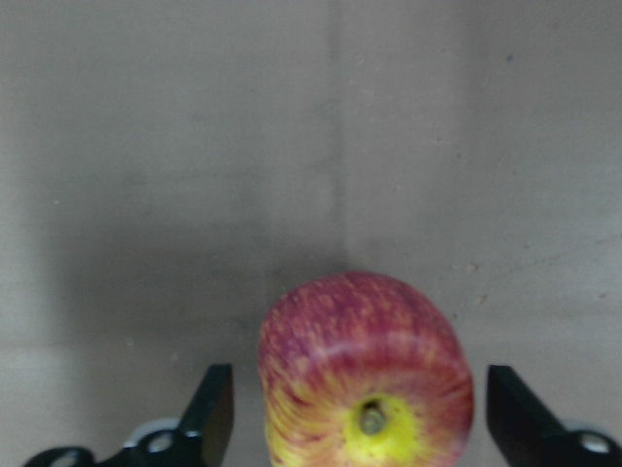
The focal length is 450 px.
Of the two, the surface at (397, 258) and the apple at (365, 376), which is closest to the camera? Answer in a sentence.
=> From the camera's viewpoint, the closer of the surface at (397, 258) and the apple at (365, 376) is the apple at (365, 376).
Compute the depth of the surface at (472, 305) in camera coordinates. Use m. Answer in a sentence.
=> In this image, the depth of the surface at (472, 305) is roughly 0.185 m.
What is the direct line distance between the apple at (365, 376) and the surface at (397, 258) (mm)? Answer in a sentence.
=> Measured point to point, the apple at (365, 376) and the surface at (397, 258) are 66 mm apart.
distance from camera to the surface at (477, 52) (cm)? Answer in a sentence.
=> The camera is separated from the surface at (477, 52) by 16.6 cm.
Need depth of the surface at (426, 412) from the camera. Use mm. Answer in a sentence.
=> In camera coordinates, the surface at (426, 412) has a depth of 127 mm.
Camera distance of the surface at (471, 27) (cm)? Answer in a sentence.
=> Relative to the camera, the surface at (471, 27) sits at a depth of 16.4 cm.
